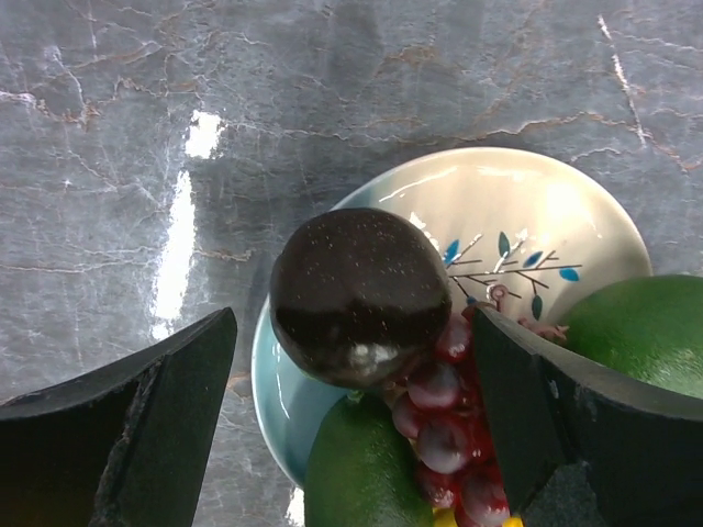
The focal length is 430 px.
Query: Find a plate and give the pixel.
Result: (x=516, y=209)
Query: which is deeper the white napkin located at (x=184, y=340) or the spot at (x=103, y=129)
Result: I can't tell, because I don't see any white napkin.
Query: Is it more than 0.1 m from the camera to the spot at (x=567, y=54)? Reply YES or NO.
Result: YES.
